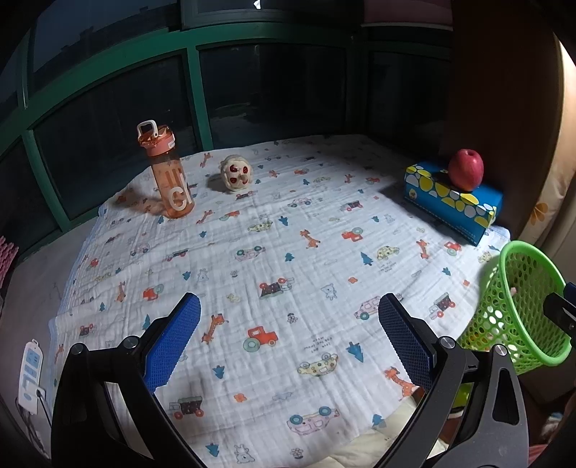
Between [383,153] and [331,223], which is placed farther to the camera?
[383,153]

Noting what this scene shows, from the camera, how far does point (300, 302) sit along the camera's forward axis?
30.3 centimetres

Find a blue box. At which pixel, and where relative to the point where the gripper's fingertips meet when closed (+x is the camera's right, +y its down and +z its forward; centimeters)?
[454, 202], offset (32.7, -9.5, 22.0)

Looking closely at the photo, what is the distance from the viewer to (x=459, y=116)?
1.227 feet

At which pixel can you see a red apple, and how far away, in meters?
(465, 169), 0.313 meters

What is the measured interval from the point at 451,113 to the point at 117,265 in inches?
34.12

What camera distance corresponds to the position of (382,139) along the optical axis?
0.81 meters

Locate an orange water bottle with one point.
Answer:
(169, 176)

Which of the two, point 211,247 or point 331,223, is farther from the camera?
point 331,223

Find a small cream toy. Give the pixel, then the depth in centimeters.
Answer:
[236, 175], 50.9 centimeters

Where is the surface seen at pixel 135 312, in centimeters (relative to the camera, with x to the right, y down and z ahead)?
(-25.6, 13.3, 28.6)

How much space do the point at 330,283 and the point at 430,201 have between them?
298 millimetres

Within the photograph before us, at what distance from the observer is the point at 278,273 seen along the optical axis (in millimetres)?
346

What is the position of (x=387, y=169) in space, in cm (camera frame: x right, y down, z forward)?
(29.6, -19.3, 60.9)

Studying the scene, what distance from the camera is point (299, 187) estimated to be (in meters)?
0.54

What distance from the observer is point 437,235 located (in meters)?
0.38

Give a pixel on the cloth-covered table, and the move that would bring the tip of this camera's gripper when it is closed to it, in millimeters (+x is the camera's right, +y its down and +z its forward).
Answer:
[288, 234], offset (-2, -31, 285)

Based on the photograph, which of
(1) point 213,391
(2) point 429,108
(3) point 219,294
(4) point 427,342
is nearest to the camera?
(4) point 427,342

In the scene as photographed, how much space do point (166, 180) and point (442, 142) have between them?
69.2 cm

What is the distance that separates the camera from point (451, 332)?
226 mm

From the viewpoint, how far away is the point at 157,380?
0.191 ft

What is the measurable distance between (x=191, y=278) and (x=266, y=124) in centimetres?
58.6
